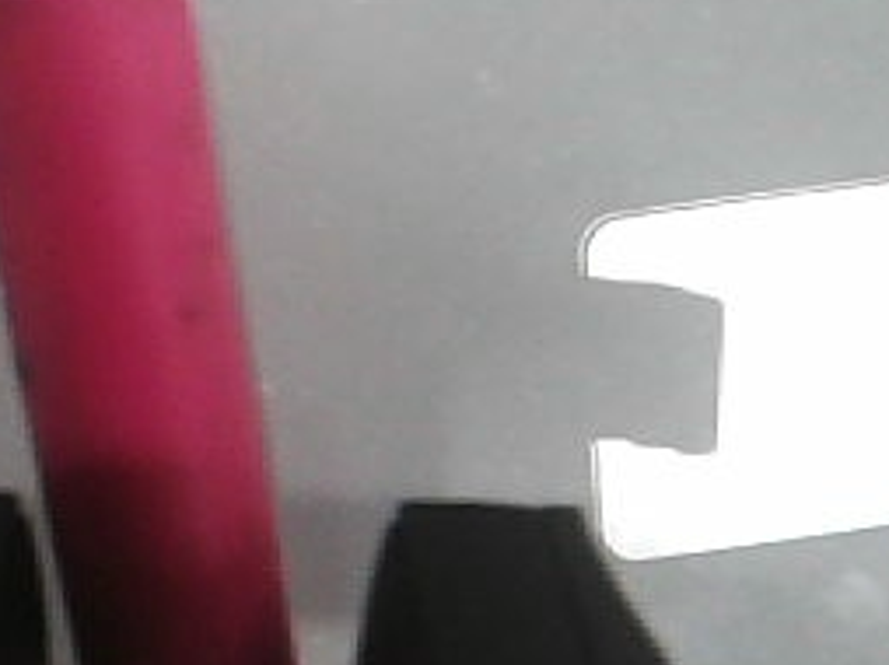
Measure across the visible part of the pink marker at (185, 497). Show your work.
Physical span: about 1.4 cm
Edges: (55, 524), (268, 481)
Span in pixels = sqrt((268 - 55)^2 + (524 - 481)^2) = 217 px
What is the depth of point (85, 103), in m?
0.097
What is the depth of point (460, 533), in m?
0.110
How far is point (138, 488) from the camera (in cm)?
10.5
